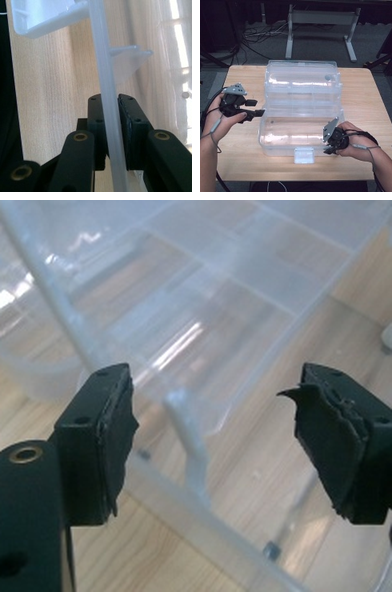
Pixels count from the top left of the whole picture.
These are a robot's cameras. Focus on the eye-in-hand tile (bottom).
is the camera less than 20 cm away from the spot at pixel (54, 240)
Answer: no
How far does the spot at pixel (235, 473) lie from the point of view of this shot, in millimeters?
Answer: Estimated at 282 mm.
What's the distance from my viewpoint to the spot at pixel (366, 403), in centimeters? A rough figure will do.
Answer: Approximately 9 cm.
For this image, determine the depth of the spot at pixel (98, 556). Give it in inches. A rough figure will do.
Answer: Estimated at 9 in.
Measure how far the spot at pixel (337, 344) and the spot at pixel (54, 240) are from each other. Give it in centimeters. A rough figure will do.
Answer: They're about 33 cm apart.
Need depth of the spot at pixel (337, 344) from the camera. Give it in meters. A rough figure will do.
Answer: It's about 0.37 m away.
